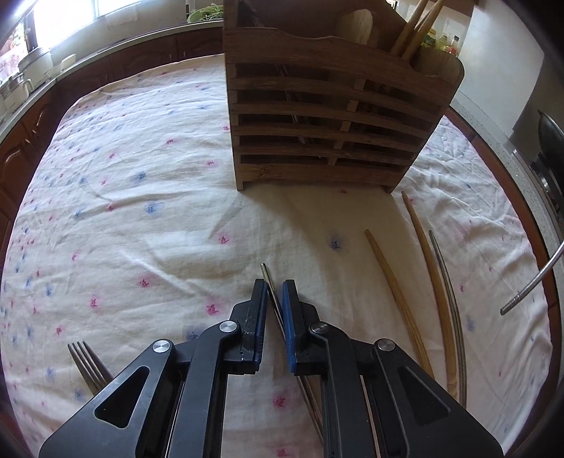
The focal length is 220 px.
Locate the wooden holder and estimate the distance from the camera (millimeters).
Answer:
[328, 134], 124 millimeters

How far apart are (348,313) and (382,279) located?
0.036 m

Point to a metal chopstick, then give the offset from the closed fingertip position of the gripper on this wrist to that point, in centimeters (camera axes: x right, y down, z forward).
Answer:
(265, 273), offset (-0.3, -0.9, 0.1)

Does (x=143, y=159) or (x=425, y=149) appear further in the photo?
(x=425, y=149)

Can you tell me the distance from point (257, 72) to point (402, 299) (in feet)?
0.542

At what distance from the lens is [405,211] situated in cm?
16.8

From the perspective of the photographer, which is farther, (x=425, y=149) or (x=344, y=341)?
(x=425, y=149)

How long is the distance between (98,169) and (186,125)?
10.8 centimetres

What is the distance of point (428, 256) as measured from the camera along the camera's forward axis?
0.145 metres

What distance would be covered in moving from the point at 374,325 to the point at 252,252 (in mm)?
93

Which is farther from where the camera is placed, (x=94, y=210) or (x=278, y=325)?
(x=94, y=210)

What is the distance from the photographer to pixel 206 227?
0.144 m

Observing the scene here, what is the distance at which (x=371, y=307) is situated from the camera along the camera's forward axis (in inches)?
4.91

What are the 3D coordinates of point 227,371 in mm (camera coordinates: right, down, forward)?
(-16, 50, 65)

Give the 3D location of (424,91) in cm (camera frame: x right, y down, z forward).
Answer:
(9.5, -8.7, 8.8)

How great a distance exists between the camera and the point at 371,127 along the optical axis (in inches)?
4.78

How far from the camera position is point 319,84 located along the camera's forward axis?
0.094m

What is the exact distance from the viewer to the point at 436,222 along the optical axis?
0.166 meters

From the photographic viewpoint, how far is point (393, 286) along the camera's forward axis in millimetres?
132
